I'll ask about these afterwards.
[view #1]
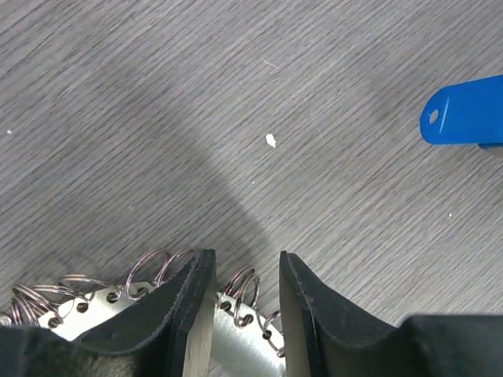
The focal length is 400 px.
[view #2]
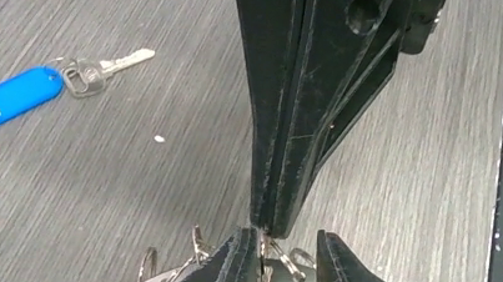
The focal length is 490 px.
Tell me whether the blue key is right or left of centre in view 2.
left
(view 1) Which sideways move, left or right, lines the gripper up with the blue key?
right
